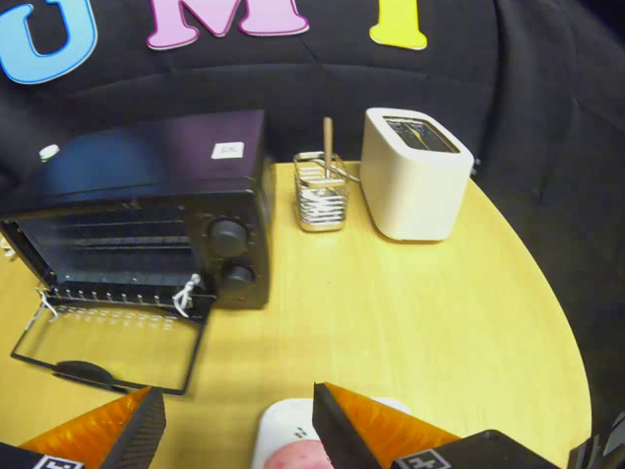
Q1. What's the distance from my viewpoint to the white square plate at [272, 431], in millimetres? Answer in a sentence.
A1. The white square plate at [272, 431] has a depth from the camera of 248 millimeters.

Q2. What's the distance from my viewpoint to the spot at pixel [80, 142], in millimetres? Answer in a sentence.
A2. The spot at pixel [80, 142] has a depth from the camera of 386 millimeters.

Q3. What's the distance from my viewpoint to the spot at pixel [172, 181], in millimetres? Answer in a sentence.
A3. The spot at pixel [172, 181] has a depth from the camera of 276 millimeters.

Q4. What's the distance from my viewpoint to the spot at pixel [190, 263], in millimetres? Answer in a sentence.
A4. The spot at pixel [190, 263] has a depth from the camera of 371 millimeters.

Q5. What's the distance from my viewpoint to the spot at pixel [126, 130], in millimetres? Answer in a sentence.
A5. The spot at pixel [126, 130] has a depth from the camera of 399 millimeters.

